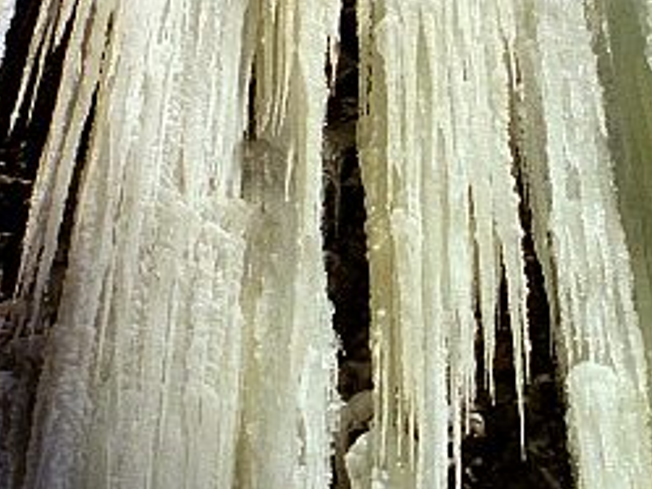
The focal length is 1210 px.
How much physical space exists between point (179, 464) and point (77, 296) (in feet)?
2.03

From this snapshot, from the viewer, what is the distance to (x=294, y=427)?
3.91 metres

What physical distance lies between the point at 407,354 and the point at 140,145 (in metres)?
1.13

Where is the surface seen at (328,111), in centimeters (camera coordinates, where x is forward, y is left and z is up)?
(470, -1, 52)

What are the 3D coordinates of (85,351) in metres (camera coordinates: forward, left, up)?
(3.85, 0.73, -0.32)

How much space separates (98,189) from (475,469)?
1.65m

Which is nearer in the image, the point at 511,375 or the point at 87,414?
the point at 87,414

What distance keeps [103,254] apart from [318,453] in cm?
93

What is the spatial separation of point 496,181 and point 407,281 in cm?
47

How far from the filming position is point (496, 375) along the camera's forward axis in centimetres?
449

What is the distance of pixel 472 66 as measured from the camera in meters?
4.23

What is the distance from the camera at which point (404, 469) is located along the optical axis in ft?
12.7

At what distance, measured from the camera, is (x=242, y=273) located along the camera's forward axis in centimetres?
410

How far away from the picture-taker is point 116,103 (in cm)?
415

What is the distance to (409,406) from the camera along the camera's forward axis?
3853mm

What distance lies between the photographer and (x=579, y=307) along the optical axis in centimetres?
391

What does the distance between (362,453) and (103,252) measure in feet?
3.43

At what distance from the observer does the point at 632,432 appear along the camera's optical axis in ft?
12.3

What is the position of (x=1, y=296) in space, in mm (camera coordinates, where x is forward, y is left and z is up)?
(4255, 1084, -169)
